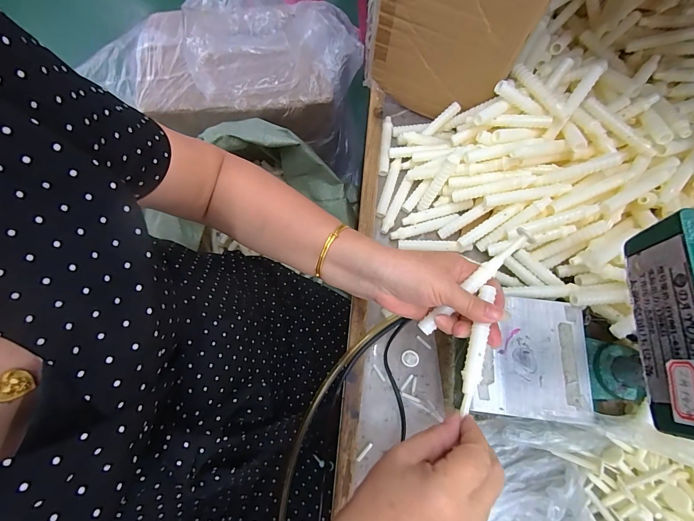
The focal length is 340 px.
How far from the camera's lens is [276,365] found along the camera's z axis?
39.8 centimetres

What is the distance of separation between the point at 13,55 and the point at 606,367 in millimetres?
517

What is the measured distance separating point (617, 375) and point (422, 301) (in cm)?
23.7

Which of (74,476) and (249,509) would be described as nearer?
(74,476)

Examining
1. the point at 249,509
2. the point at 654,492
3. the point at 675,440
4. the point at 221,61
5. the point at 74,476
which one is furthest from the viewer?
the point at 221,61

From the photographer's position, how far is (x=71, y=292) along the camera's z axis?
17.6 centimetres

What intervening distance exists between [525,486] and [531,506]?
0.052ft

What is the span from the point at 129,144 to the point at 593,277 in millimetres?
461

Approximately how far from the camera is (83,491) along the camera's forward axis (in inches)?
6.58

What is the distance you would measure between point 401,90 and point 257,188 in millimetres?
282

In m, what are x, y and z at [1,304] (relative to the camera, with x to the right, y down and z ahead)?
(-0.164, 0.021, 0.159)

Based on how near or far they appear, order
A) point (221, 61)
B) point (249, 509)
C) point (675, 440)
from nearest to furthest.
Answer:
point (675, 440)
point (249, 509)
point (221, 61)

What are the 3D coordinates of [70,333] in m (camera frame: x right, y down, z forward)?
(-0.144, 0.038, 0.175)

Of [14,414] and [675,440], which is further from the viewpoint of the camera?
[675,440]

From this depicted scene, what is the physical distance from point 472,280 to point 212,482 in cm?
28.4

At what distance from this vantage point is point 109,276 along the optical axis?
183 millimetres

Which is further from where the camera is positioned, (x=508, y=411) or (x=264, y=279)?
(x=264, y=279)

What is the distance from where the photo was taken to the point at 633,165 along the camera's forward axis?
376 mm

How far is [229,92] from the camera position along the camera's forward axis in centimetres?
78.0

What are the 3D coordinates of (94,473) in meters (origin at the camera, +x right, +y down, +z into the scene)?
(-0.128, 0.108, 0.170)

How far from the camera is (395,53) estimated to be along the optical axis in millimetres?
429

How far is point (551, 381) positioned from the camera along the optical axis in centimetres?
33.6

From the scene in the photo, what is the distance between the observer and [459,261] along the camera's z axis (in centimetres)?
30.3
